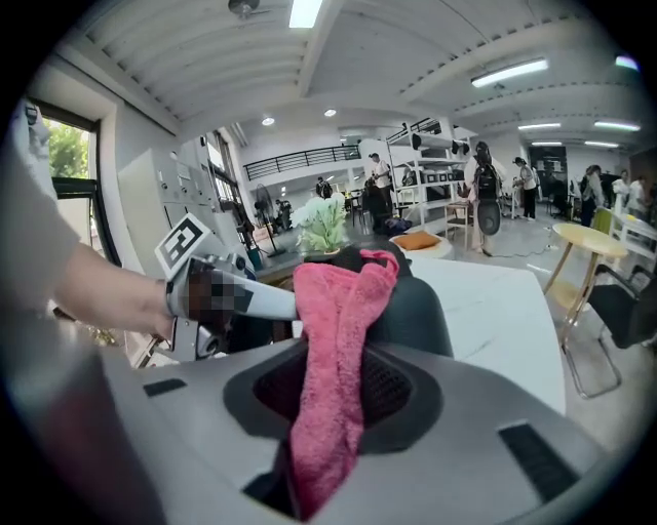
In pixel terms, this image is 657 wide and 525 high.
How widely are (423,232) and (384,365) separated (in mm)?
2499

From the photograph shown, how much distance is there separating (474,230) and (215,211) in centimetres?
348.5

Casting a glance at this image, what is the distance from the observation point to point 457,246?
6.791ft

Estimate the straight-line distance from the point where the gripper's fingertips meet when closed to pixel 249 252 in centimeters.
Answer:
284.2

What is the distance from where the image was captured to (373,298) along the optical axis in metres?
0.097

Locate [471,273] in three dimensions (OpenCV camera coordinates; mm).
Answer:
(423, 39, 388)

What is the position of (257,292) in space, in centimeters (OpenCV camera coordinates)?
(-6.7, 2.8, 12.5)

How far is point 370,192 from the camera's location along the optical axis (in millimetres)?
2471

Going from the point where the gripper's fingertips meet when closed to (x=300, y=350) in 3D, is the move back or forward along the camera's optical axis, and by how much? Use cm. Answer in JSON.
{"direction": "back", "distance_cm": 2.8}

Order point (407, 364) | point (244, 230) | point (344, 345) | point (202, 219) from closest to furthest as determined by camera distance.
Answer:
point (407, 364)
point (344, 345)
point (202, 219)
point (244, 230)

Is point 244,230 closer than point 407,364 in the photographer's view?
No

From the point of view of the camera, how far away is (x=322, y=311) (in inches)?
3.79

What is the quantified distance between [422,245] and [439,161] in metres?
1.761

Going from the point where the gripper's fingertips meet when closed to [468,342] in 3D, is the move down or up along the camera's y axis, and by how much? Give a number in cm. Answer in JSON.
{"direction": "down", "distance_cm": 10.0}

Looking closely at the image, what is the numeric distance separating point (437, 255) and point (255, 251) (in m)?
2.801

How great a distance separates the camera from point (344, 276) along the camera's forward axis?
112 mm

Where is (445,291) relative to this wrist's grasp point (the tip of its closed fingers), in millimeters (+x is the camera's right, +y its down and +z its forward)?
(301, 30, 253)

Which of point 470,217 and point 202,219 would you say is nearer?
point 202,219

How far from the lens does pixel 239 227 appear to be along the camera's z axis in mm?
2719

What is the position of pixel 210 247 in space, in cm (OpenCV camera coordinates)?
(-14.1, -1.5, 14.8)

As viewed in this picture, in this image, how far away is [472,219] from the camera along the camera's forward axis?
5.917 ft

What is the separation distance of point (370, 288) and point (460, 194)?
11.607 ft

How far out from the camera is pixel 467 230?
1811mm

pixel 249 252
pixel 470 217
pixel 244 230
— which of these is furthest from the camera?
pixel 244 230

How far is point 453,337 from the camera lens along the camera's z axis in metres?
0.238

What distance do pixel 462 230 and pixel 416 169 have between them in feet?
5.359
